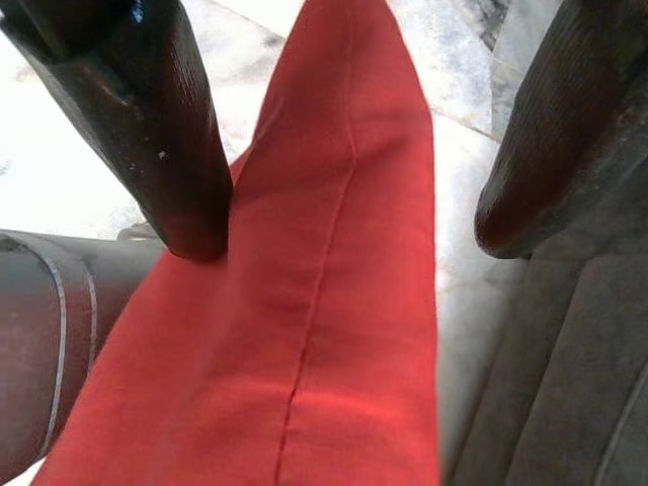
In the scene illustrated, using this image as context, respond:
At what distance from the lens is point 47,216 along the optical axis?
0.604 meters

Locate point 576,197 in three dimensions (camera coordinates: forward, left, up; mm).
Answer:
(66, -42, 8)

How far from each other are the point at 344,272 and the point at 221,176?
0.030 metres

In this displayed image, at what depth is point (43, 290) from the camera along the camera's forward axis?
0.409 feet

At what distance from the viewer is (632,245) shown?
45.1cm

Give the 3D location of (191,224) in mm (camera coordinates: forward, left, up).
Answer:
(75, 25, 4)

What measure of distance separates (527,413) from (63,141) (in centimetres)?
76.3

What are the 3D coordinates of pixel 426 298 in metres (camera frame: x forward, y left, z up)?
(0.081, -0.020, -0.010)

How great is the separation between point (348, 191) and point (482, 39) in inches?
31.30

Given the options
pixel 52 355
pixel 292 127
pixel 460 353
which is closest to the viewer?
pixel 292 127

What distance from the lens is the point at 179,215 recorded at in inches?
2.85

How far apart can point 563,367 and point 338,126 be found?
0.487m

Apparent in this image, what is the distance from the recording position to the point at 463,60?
0.721 meters

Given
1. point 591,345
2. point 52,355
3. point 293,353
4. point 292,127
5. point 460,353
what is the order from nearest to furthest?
point 293,353, point 292,127, point 52,355, point 591,345, point 460,353

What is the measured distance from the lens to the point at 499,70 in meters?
0.733

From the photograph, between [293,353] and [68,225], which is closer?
[293,353]

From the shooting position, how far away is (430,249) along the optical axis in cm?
9.1

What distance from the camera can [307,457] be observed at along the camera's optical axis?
61 mm

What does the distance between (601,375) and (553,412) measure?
2.95 inches

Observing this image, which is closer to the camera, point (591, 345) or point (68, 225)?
point (591, 345)

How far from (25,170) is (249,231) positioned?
688 millimetres

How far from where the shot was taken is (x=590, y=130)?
5.7 cm

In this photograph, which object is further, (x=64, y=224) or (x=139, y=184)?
(x=64, y=224)
